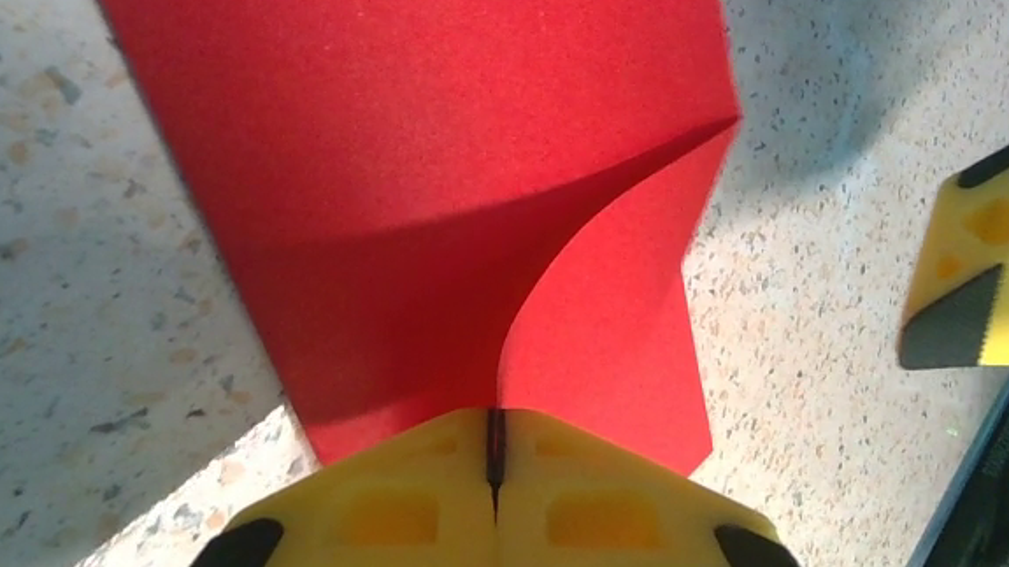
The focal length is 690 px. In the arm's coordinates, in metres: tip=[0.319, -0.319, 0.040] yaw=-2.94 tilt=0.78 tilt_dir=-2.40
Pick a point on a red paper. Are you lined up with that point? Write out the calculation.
Red paper: at (415, 14)
Spot straight below the gripper: (393, 390)
Error right in the image ≈ 0.004 m
Error up in the image ≈ 0.061 m
Image right, in the arm's axes = (cos(yaw), sin(yaw)) = (cos(-2.94), sin(-2.94)) = (-0.980, -0.200)
Image up, in the arm's axes = (-sin(yaw), cos(yaw)) = (0.200, -0.980)
Move = error right × image right + error up × image up = 0.004 × (-0.980, -0.200) + 0.061 × (0.200, -0.980) = (0.008, -0.061) m
Goal = tip + move = (0.319, -0.319) + (0.008, -0.061) = (0.327, -0.380) m
Length of the move = √(0.008² + (-0.061)²) = 0.062 m
Lined up (within 0.02 m)? 0.062 ≥ 0.02, so no
